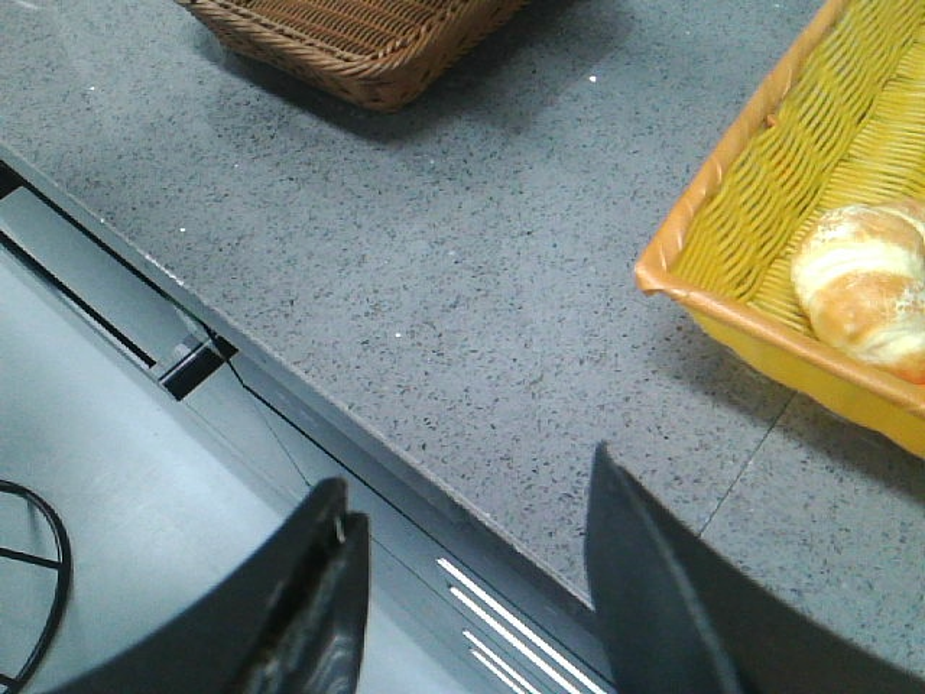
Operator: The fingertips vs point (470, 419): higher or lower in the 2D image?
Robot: The fingertips are lower in the 2D image.
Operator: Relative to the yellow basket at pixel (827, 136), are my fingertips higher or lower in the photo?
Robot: The fingertips are lower in the photo.
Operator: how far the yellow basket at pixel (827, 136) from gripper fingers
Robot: The yellow basket at pixel (827, 136) sits 15 in from the gripper's fingertips.
